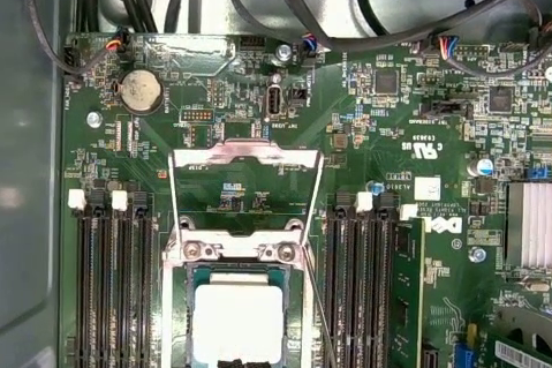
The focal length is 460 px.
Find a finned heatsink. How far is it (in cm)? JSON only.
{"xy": [545, 232], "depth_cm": 21.9}
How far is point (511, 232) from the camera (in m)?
0.225
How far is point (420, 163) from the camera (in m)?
0.229
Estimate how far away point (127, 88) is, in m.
0.224
